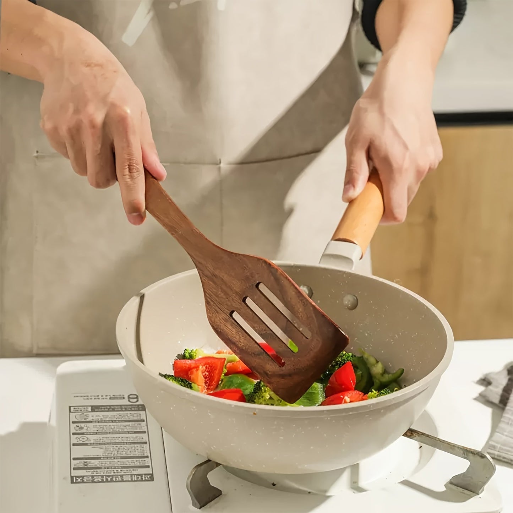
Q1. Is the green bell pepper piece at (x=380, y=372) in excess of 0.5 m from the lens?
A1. Yep.

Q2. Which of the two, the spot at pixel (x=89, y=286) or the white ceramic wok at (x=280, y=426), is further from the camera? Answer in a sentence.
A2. Looking at the spot at pixel (x=89, y=286) and the white ceramic wok at (x=280, y=426), the one further back is the spot at pixel (x=89, y=286).

